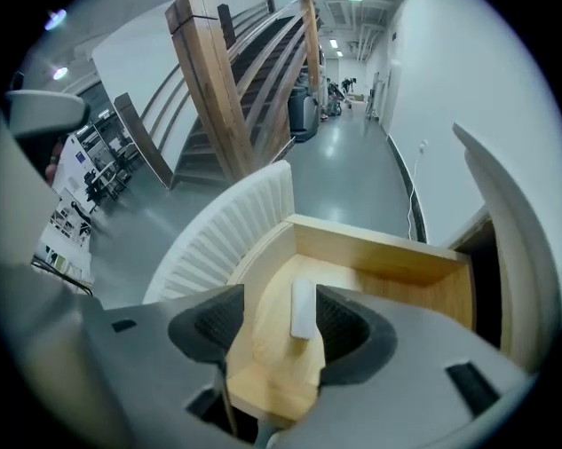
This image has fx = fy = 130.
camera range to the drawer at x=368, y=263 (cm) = 17.9
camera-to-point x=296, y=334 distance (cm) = 14.4
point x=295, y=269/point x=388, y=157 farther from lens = point x=388, y=157
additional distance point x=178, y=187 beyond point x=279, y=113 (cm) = 40.2
